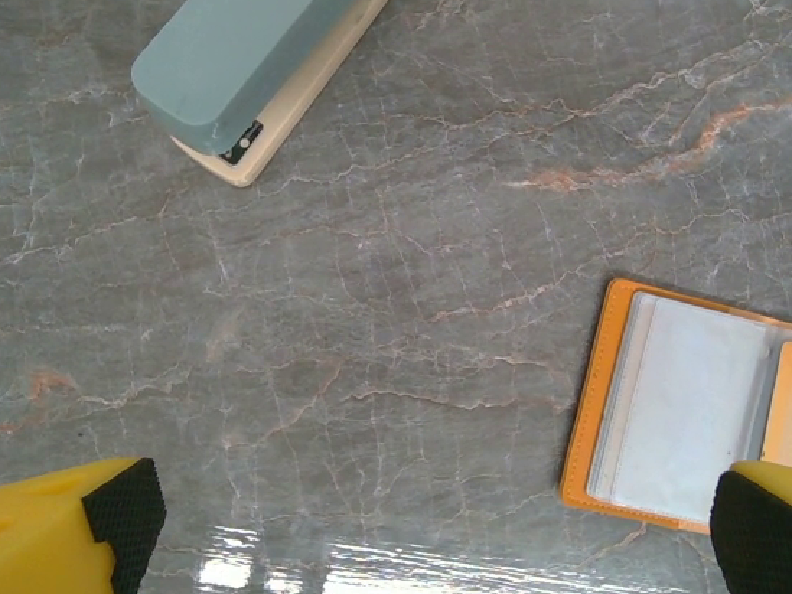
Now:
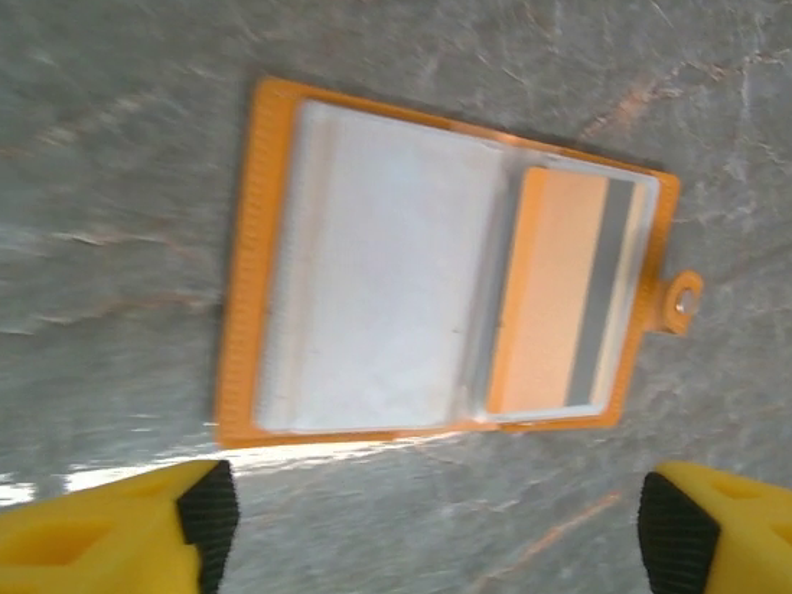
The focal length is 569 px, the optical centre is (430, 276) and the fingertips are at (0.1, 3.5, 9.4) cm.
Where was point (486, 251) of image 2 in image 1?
[753, 399]
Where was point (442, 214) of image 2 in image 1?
[720, 368]
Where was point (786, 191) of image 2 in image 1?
out of view
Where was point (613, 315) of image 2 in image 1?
out of view
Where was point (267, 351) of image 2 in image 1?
[599, 443]
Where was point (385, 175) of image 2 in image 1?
[684, 339]
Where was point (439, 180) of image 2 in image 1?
[719, 346]
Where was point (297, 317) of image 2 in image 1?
[621, 424]
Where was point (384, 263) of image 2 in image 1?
[679, 397]
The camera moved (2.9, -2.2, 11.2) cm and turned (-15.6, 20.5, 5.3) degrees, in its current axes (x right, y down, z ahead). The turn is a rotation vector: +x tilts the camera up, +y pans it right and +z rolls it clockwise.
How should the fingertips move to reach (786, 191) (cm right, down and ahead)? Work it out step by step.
In image 1: out of view, so can't triangulate
Estimated depth ≈ 25.7 cm
Right of the camera ≈ 16.3 cm
Down from the camera ≈ -3.9 cm
Offset = (right, down, depth) − fingertips = (16.3, -3.9, 25.7) − (0.1, 3.5, 9.4) = (16.2, -7.4, 16.3) cm
If I closed now, would that point be between the fingertips? no
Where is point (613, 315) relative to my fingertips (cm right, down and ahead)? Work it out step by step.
In image 1: out of view, so can't triangulate
Estimated depth ≈ 21.3 cm
Right of the camera = (x − centre x) × depth ÷ focal length = (613 − 430) × 21.3 ÷ 569 = 6.9 cm
Down from the camera = (y − centre y) × depth ÷ focal length = (315 − 276) × 21.3 ÷ 569 = 1.5 cm
Offset = (right, down, depth) − fingertips = (6.9, 1.5, 21.3) − (0.1, 3.5, 9.4) = (6.8, -2.0, 11.9) cm
If I closed now, would that point be between the fingertips? no
